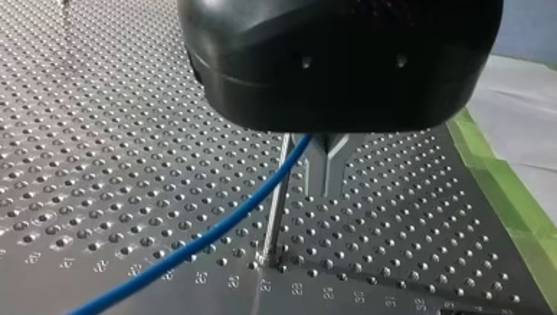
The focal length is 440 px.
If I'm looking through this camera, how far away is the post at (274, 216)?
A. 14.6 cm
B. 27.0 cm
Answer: B
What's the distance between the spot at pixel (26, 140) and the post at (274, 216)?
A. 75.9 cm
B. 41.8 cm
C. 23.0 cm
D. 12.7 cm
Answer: C
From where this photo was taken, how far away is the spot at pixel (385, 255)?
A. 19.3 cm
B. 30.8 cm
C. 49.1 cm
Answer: B
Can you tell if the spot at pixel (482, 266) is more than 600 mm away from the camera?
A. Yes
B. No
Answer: B
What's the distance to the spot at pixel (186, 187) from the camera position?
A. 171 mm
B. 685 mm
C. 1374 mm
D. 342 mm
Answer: D
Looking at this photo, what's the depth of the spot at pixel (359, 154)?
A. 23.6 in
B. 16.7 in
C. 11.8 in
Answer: B
